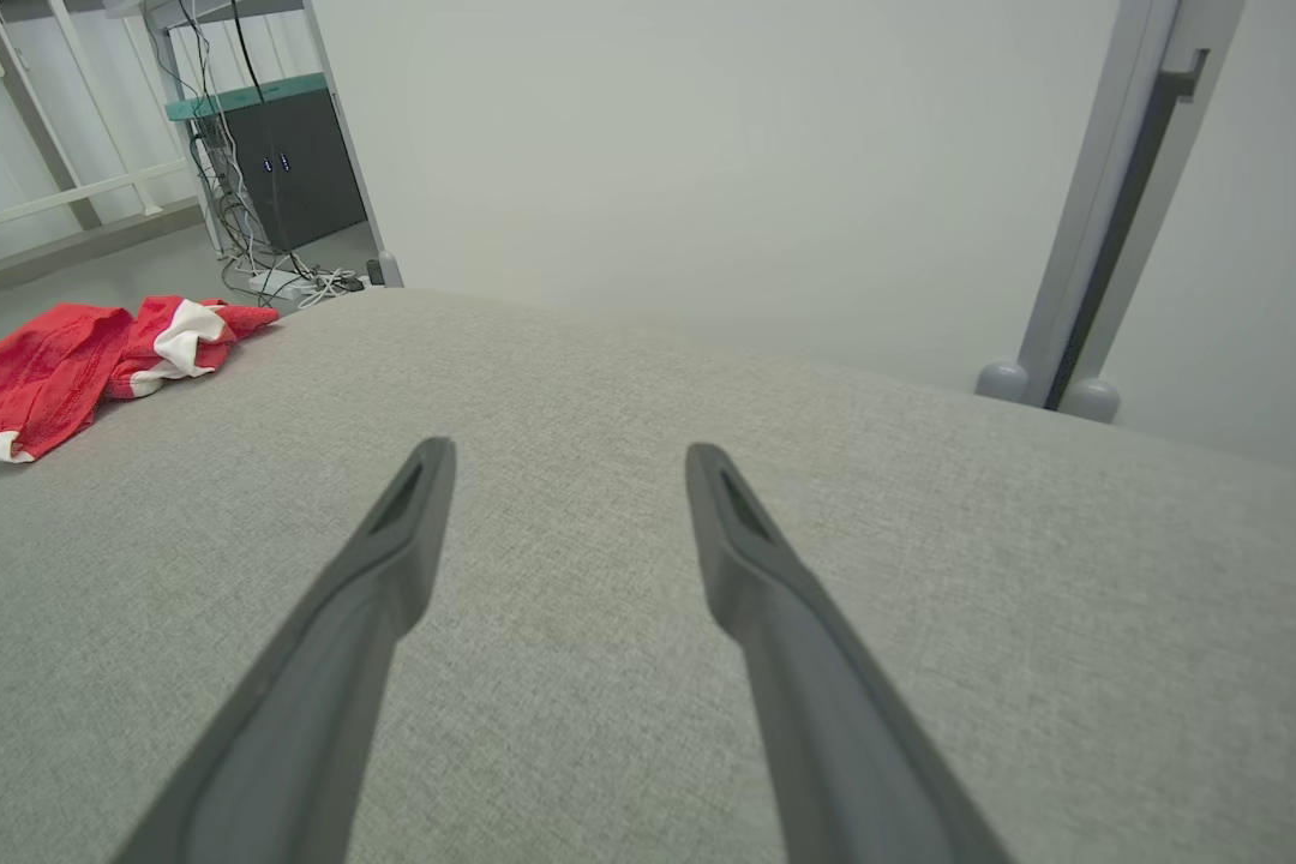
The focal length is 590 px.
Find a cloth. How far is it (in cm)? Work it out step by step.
Pixel: (85, 355)
Edge pixels: (73, 304), (120, 399)
Span in pixels = √((120 - 73)² + (399 - 304)²) = 106 px
True span ≈ 8.2 cm
Distance from the camera = focal length × true span / span in pixels = 590 × 8.2 / 106 = 45.6 cm
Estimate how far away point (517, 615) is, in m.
0.217
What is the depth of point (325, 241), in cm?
207.0
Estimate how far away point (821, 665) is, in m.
0.065
